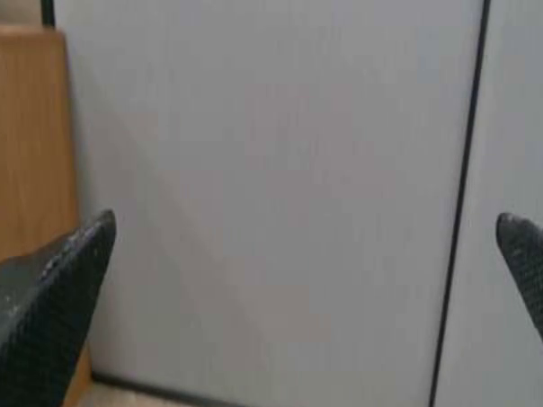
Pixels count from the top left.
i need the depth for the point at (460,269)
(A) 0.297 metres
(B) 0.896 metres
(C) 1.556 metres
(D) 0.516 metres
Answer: (D) 0.516 metres
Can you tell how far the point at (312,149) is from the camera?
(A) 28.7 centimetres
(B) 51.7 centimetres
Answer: (B) 51.7 centimetres
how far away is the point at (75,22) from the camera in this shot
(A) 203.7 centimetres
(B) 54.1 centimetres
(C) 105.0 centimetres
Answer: (B) 54.1 centimetres
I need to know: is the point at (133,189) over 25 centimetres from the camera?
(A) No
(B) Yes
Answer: (B) Yes
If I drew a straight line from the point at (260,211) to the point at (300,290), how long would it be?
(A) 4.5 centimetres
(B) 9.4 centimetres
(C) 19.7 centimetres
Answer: (B) 9.4 centimetres
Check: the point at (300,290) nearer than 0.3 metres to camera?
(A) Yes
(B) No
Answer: (B) No
